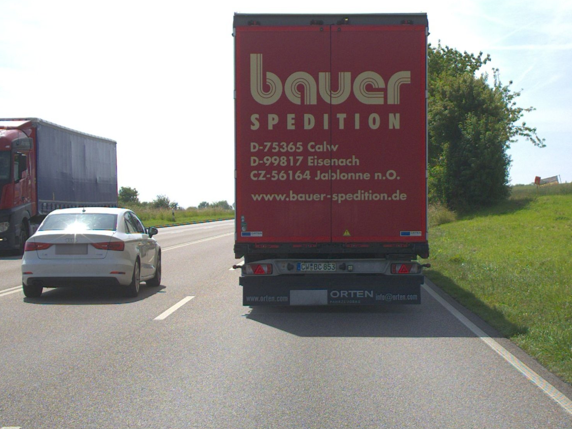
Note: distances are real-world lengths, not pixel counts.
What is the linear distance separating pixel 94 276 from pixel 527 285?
25.6ft

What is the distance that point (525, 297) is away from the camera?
19.5 meters

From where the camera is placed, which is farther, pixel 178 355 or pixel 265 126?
pixel 265 126

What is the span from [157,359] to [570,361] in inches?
151

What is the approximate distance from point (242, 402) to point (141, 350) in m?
3.63

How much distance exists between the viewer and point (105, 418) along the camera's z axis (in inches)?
362

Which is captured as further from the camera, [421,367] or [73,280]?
[73,280]

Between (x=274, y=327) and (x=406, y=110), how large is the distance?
3.35 meters

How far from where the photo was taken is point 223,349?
43.5ft

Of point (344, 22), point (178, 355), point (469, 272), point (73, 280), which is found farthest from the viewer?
point (469, 272)

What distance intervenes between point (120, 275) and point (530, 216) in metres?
39.3

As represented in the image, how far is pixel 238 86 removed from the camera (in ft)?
55.7

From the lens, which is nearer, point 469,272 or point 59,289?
point 59,289

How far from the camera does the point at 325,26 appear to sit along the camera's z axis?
16851mm

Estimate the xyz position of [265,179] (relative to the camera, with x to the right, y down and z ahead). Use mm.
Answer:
(-267, -450, 16981)

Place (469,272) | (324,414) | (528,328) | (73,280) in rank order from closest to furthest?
(324,414) < (528,328) < (73,280) < (469,272)

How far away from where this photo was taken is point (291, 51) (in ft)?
55.5

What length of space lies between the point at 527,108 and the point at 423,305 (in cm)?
6332

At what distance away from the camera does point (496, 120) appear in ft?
205

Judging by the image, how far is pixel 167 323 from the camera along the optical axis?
52.8 feet

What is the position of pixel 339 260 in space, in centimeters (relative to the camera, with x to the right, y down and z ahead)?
(78, 66, 1917)

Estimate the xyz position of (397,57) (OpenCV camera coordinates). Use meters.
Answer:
(1.42, -1.99, 16.85)

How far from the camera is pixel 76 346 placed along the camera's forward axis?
1358cm
